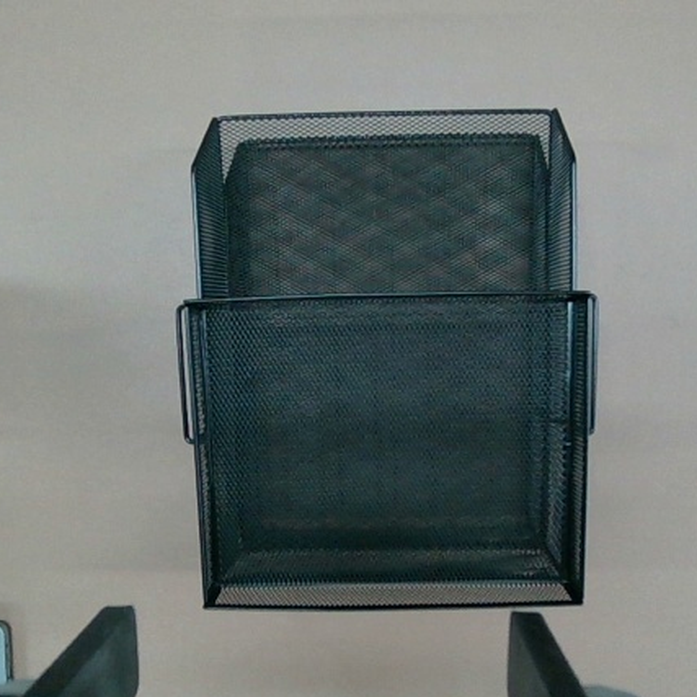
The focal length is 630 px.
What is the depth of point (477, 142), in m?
0.515
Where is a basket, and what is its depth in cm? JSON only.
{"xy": [386, 338], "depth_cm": 53.5}
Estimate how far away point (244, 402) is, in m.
0.543
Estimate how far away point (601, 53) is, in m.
0.508
